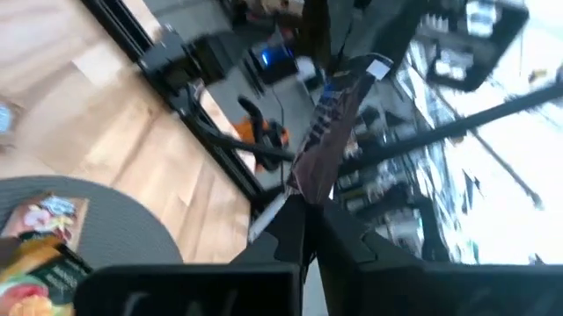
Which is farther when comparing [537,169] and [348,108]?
[537,169]

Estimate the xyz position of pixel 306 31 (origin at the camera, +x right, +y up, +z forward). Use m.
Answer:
(0.015, 0.087, 0.189)

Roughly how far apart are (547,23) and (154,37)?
12.706 ft

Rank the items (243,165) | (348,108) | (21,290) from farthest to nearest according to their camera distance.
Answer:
(243,165), (21,290), (348,108)

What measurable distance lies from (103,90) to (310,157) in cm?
43.9

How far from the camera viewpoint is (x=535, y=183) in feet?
9.719

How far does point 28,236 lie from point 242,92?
3.409 metres

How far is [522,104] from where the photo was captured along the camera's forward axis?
1.898 feet

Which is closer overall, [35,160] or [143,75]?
[35,160]

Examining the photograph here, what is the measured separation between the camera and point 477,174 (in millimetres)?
3600

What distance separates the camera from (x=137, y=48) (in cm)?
51.1

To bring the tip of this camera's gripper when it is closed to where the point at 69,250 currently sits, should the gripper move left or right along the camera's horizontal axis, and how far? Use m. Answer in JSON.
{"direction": "left", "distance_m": 0.183}

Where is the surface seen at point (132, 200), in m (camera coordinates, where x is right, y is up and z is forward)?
(-0.213, -0.056, 0.398)

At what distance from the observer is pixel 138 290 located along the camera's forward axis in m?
0.035

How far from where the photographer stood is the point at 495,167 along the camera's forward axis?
3384 mm

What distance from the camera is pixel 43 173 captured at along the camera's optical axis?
12.02 inches

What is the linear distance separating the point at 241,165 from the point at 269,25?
1.768 ft

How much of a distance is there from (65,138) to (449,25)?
0.410 m

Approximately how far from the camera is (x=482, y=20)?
0.176 meters

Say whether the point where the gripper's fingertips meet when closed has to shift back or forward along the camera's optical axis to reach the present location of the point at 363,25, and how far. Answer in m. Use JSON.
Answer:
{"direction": "forward", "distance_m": 0.042}

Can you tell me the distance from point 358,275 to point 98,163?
1.340ft

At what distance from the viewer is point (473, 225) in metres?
3.462

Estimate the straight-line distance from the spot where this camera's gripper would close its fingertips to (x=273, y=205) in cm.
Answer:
62.3

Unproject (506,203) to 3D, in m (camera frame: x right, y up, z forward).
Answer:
(2.496, -0.479, 3.161)

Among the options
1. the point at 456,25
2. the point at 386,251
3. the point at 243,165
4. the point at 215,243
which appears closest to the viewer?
the point at 386,251

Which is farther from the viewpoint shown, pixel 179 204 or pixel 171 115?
pixel 171 115

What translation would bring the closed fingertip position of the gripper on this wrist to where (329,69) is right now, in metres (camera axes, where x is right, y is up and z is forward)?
(0.012, 0.063, 0.029)
